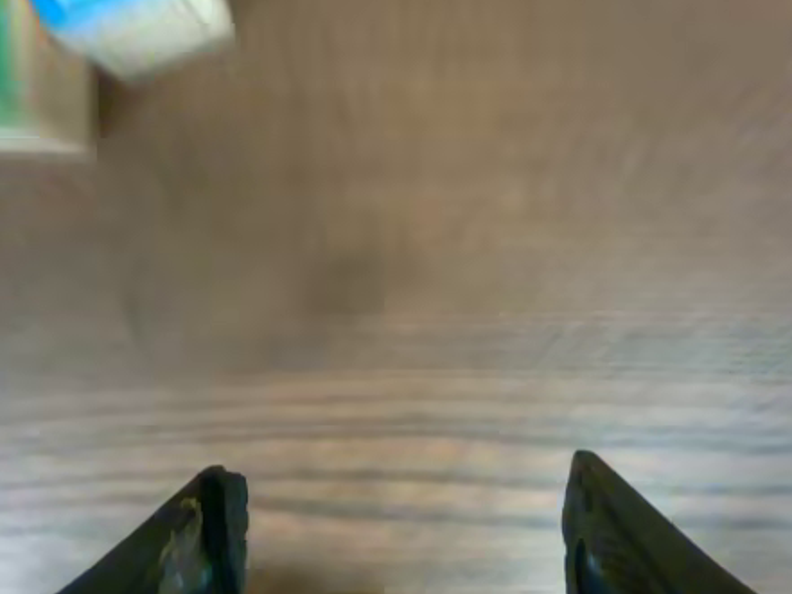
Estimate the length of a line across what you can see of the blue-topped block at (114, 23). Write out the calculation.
True span ≈ 3.9 cm
Edges: (44, 23), (230, 23)
Span in the image = 230 - 44 = 186 px
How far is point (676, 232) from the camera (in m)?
0.140
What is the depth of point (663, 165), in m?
0.138
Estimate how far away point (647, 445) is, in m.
0.144
